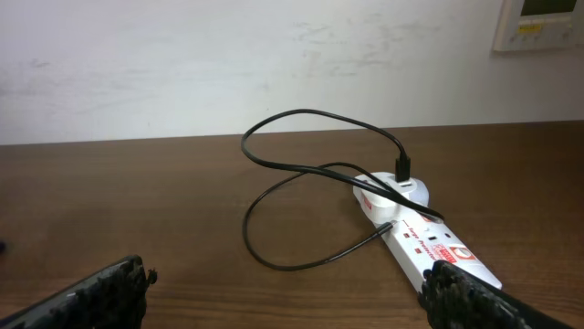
Pixel (548, 200) has a depth from the camera of 15 inches.
The 3D distance between pixel (318, 33) and pixel (99, 94) comes to 18 inches.
Seen from the camera, pixel (382, 97) lies at a depth of 23 inches.
The camera depth at pixel (141, 206) is 17 inches.
The camera sees pixel (99, 94) at a depth of 24 inches.
Looking through the camera, pixel (318, 33) is about 21 inches away.
The depth of pixel (70, 121) is 25 inches.
